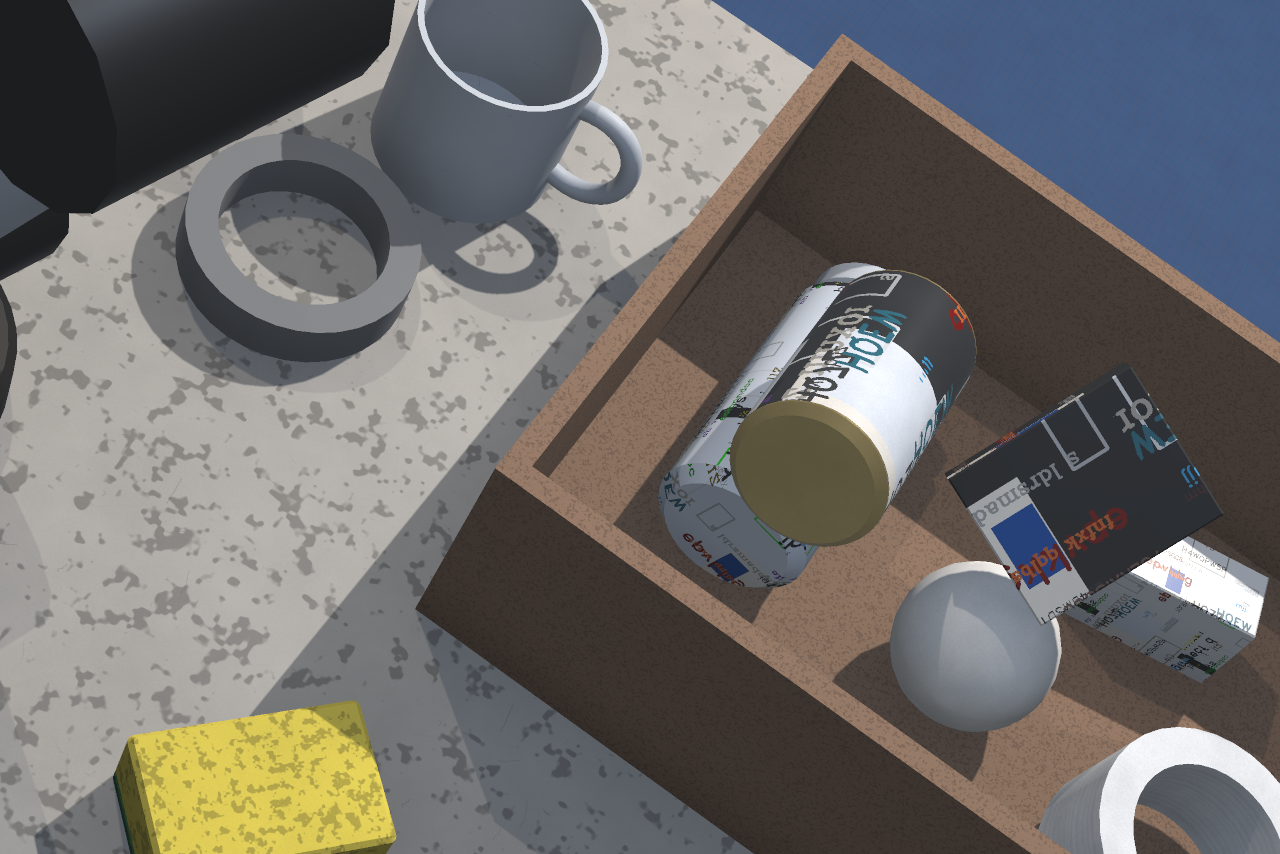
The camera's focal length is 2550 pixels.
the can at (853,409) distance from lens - 0.982m
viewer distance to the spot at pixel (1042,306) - 1.180m
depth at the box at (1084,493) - 1.041m
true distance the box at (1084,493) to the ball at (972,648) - 0.081m
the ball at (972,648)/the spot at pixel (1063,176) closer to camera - the ball at (972,648)
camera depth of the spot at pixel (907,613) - 1.085m
